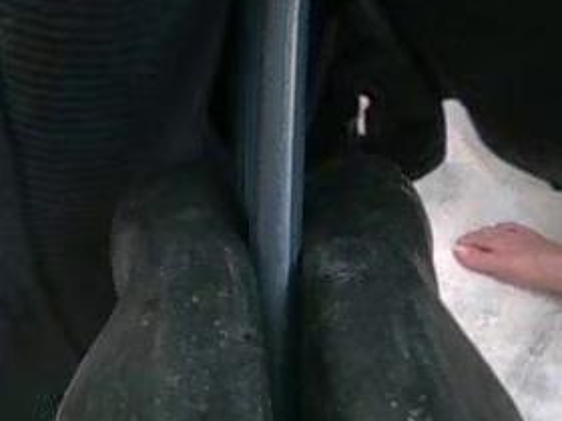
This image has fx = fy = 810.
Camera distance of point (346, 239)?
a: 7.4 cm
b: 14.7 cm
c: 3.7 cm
a
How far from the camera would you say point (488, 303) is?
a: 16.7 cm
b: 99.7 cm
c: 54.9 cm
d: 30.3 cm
b
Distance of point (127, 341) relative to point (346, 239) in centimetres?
2.3 cm.
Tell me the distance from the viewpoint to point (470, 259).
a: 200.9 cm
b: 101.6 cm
b
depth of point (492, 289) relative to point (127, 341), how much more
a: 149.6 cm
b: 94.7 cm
b
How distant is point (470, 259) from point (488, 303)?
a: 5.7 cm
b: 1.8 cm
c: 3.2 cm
a
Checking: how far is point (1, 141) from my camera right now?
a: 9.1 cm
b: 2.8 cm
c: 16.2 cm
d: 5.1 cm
a
